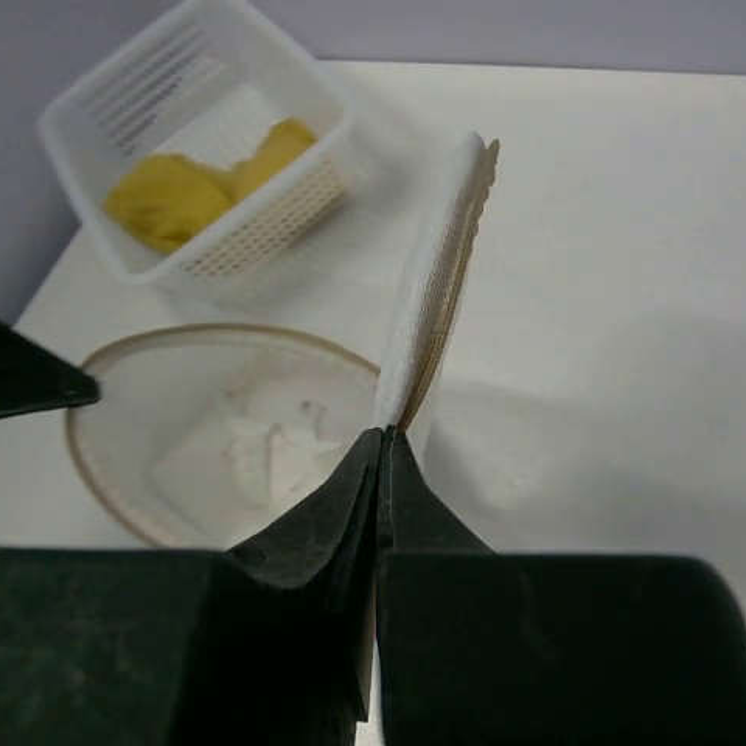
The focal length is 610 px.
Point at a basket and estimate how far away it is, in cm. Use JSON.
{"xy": [201, 84], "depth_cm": 74.5}
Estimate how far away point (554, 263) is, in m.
0.518
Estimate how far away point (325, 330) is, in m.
0.561
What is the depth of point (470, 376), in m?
0.498
